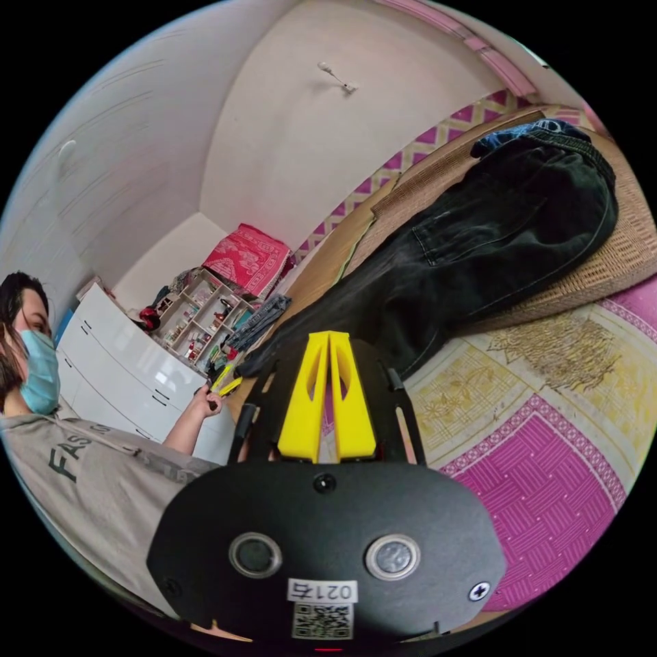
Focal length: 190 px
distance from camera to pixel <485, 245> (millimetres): 163
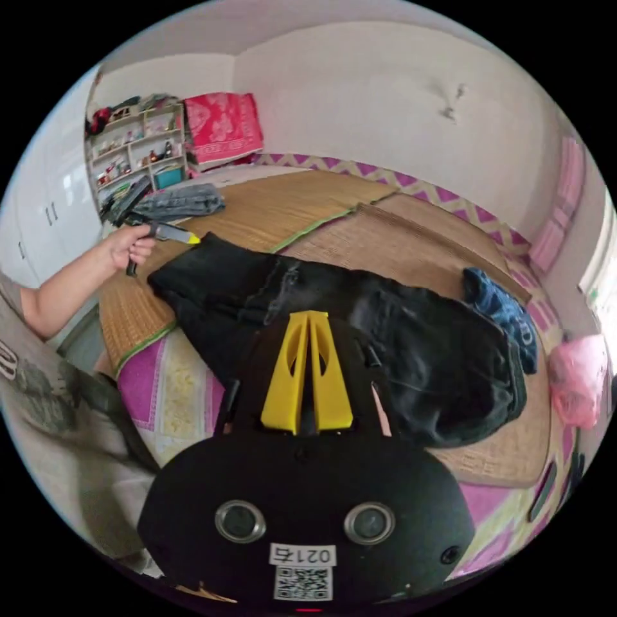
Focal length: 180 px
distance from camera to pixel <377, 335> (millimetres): 296
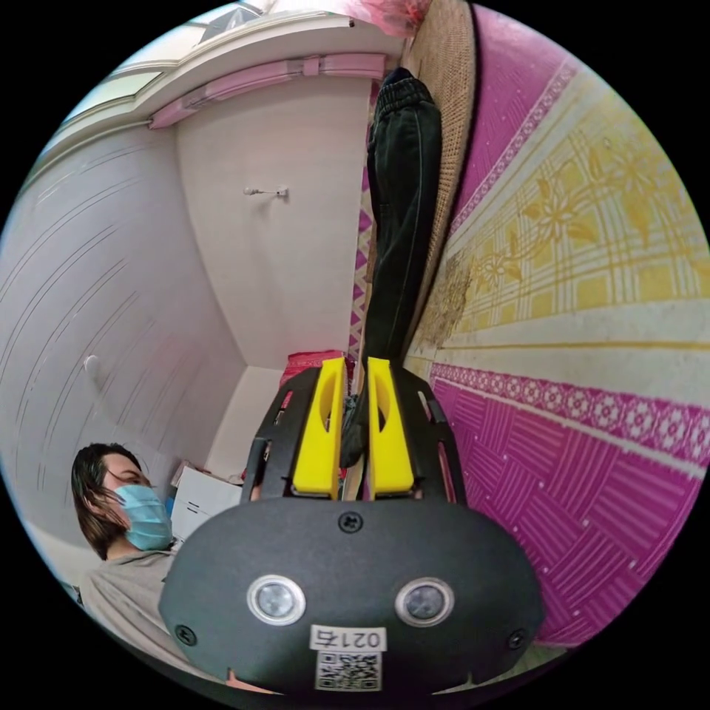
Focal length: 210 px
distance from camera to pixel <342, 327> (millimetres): 2855
